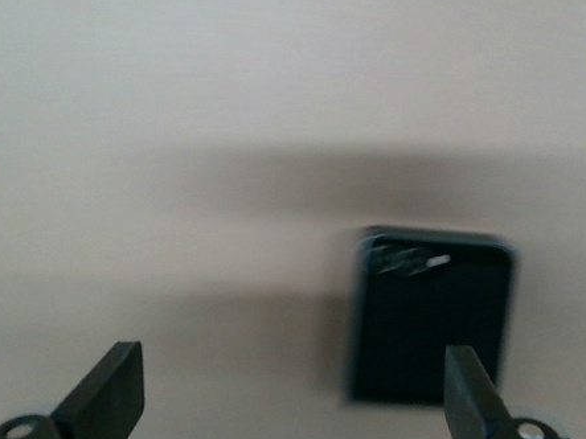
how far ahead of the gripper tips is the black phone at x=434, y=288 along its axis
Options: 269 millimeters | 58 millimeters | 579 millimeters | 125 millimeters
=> 58 millimeters
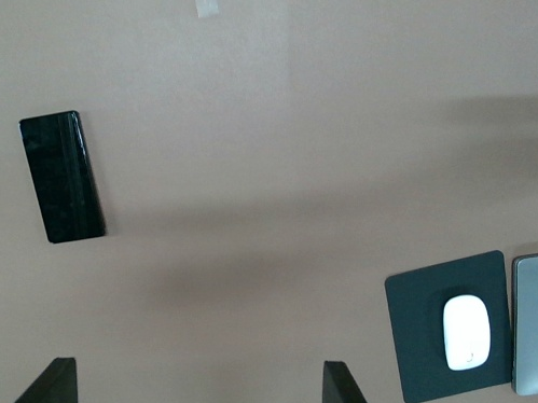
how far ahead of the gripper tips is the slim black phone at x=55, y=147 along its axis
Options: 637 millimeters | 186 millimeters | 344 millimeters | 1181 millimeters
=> 344 millimeters
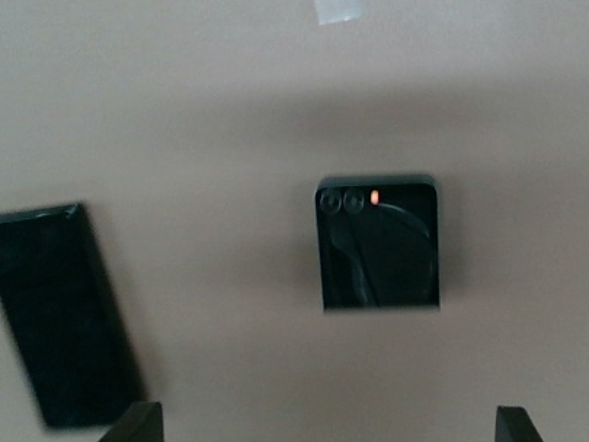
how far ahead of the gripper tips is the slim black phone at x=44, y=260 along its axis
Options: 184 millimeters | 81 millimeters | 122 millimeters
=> 184 millimeters
